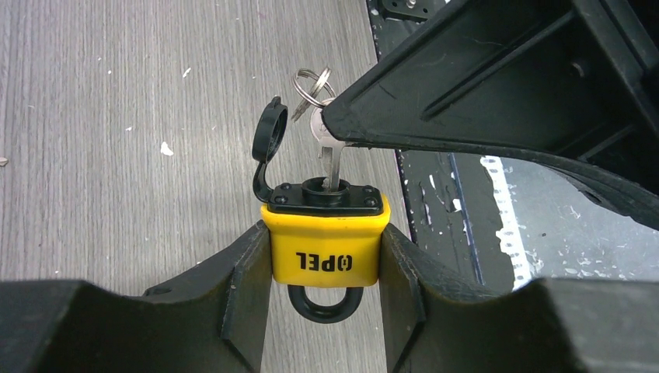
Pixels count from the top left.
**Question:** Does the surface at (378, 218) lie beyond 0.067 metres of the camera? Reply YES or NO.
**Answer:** YES

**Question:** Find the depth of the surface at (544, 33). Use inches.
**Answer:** 3.8 inches

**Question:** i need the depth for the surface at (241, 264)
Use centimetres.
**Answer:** 9.4 centimetres

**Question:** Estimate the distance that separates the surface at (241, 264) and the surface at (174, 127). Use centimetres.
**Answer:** 18.5 centimetres

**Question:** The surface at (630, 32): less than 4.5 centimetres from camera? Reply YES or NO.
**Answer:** NO

